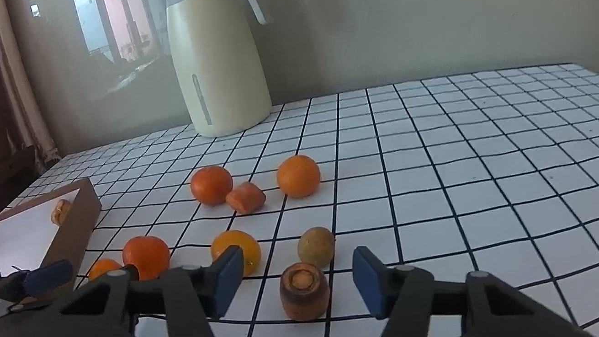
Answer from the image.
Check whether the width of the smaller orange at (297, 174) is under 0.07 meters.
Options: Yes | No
Yes

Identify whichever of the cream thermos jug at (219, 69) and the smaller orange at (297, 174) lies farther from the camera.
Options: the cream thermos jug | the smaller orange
the cream thermos jug

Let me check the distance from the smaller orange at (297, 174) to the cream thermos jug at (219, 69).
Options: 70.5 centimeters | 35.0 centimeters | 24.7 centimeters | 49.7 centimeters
24.7 centimeters

